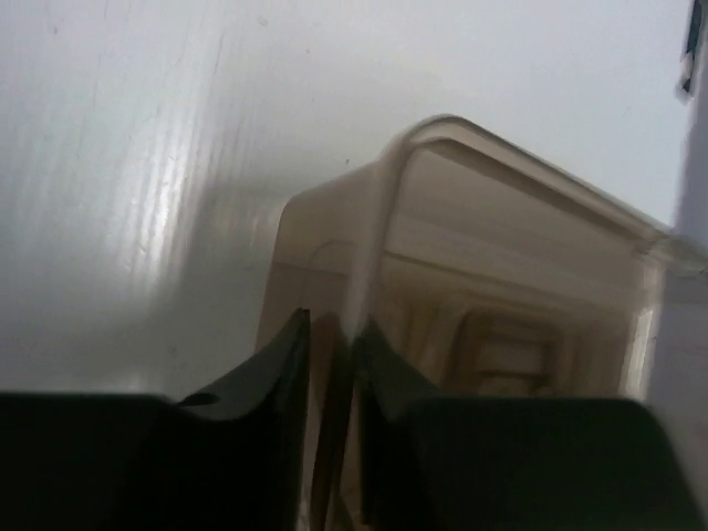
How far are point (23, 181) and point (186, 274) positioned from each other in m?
0.07

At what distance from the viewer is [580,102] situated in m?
0.34

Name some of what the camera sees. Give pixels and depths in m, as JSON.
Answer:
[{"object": "translucent brown lid", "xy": [509, 278], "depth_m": 0.274}]

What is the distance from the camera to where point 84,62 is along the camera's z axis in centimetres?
15.8

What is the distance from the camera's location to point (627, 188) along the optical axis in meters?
0.39

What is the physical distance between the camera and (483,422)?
33 millimetres

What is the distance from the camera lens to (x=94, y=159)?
0.16 metres

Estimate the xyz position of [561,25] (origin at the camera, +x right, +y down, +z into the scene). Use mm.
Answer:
(152, -181, 314)

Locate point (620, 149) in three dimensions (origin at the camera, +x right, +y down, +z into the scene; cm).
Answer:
(23.3, -10.7, 37.6)

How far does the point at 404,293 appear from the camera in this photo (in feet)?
0.80

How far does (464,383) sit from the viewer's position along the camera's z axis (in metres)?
0.27

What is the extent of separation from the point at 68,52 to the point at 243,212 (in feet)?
0.28

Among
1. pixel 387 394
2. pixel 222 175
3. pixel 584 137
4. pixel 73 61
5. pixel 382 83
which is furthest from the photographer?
pixel 584 137

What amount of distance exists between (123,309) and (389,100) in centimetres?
16.8

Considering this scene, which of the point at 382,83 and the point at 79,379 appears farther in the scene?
the point at 382,83

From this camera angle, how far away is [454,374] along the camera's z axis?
264mm

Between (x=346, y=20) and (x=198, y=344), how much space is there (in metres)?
0.17
